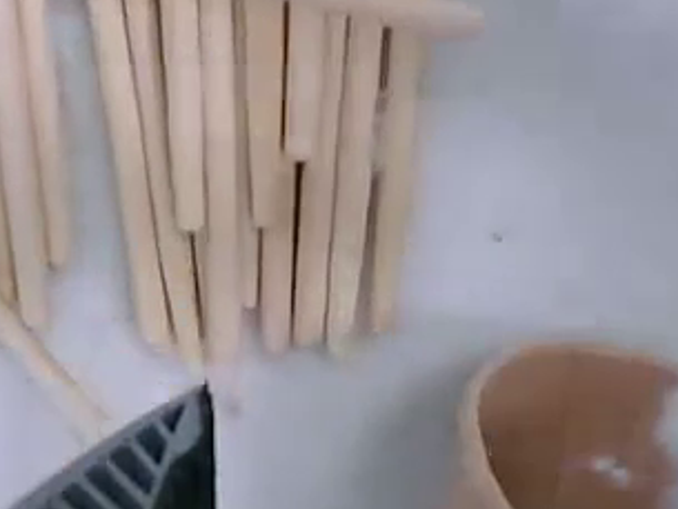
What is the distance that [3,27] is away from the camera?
15.2 cm

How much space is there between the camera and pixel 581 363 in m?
0.160

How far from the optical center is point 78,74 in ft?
0.526

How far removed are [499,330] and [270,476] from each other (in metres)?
0.052

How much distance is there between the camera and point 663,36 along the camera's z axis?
0.542 ft

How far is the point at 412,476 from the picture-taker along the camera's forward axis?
0.195m

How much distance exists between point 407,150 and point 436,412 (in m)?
0.053

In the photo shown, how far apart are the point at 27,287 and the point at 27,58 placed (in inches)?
1.56

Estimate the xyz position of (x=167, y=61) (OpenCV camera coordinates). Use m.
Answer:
(-0.026, -0.030, 0.153)

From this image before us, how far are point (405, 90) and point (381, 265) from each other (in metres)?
0.031

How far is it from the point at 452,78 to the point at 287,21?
2.9 cm

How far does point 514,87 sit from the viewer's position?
0.167 meters

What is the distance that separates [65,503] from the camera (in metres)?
0.104

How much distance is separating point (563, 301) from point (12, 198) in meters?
0.097

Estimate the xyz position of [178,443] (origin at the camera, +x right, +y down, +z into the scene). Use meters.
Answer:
(-0.019, 0.022, 0.117)

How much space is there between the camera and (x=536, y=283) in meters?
0.180

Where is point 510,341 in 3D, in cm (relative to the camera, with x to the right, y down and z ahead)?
(3.1, 1.6, 18.4)

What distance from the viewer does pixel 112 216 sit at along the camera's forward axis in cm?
17.1

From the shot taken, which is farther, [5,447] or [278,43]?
[5,447]
